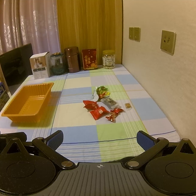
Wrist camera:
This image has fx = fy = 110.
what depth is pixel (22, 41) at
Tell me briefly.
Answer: Measured from the camera, pixel (22, 41) is 135.5 cm away.
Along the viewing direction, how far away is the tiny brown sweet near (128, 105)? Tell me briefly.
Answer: The camera sees the tiny brown sweet near (128, 105) at a depth of 47.5 cm.
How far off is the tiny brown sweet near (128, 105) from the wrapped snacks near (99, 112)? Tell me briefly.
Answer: Straight-line distance, the wrapped snacks near (99, 112) to the tiny brown sweet near (128, 105): 13.1 cm.
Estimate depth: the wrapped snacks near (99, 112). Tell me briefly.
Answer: The depth of the wrapped snacks near (99, 112) is 43.4 cm.
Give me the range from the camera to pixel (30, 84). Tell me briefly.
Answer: Measured from the camera, pixel (30, 84) is 74.4 cm away.
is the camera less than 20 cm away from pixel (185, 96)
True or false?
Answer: false
